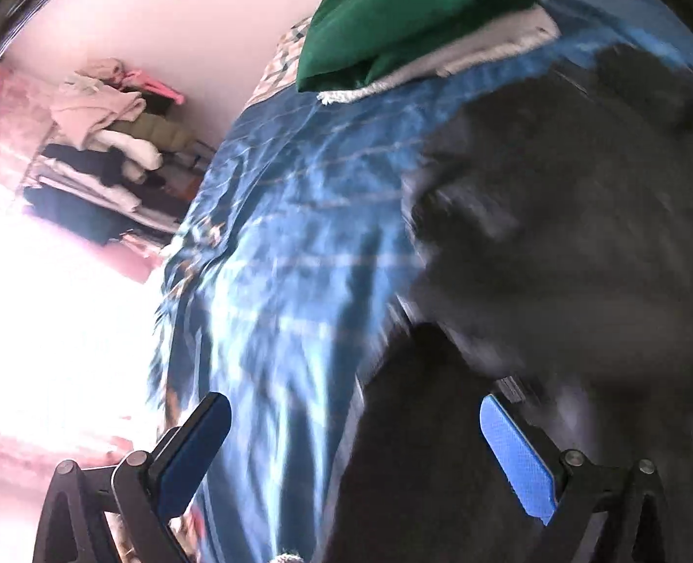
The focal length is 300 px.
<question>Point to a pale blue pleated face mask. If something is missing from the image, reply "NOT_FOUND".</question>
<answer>NOT_FOUND</answer>
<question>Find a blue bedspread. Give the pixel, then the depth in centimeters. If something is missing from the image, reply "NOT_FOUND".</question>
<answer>x=295, y=247, 34.1 cm</answer>
